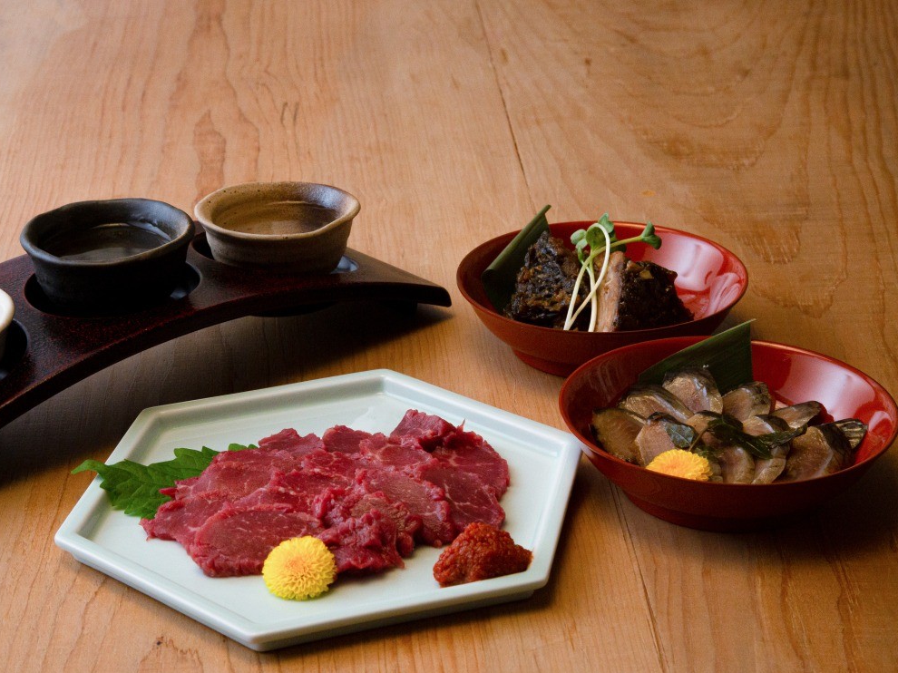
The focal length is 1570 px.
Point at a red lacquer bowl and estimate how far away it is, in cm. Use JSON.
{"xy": [734, 496], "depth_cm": 56.5}
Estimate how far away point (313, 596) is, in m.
0.567
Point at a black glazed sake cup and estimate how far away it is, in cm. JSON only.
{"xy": [107, 253], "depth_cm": 69.0}
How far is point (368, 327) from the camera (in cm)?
76.5
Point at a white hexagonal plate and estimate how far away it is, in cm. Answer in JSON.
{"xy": [348, 594], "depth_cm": 57.0}
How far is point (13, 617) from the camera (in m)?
0.579
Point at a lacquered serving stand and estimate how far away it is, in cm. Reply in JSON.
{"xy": [43, 365], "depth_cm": 64.4}
